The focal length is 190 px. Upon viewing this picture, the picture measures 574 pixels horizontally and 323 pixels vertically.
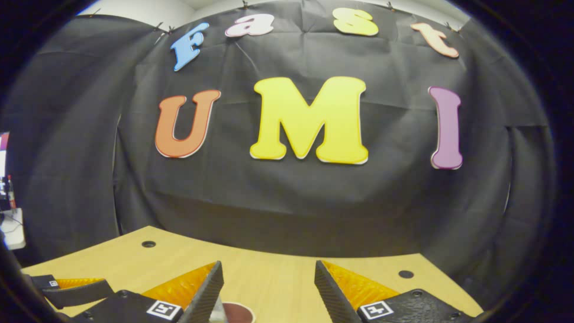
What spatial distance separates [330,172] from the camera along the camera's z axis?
53.6 cm

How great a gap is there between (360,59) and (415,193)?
54.1 centimetres

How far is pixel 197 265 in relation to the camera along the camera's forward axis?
41.2cm

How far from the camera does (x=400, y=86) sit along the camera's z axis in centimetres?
50.7

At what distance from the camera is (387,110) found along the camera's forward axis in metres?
0.509

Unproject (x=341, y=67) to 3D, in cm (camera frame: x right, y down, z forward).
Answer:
(19.5, -37.5, 56.8)

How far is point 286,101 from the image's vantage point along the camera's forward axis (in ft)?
1.934

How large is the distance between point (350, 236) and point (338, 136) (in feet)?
1.129

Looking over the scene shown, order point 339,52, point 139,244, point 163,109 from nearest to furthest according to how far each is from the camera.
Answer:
point 139,244, point 339,52, point 163,109

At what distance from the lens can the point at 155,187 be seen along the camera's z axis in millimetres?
633

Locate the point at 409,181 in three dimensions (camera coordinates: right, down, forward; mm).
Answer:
(364, 54, 476)

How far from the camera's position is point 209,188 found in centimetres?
58.9

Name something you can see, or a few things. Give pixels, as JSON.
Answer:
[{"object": "tube", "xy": [218, 314]}]

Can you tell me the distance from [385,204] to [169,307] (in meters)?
0.568

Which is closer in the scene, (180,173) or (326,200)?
(326,200)

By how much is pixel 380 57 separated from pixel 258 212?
0.762m

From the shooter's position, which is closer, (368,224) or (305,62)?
(368,224)

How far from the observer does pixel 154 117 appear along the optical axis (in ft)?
2.272
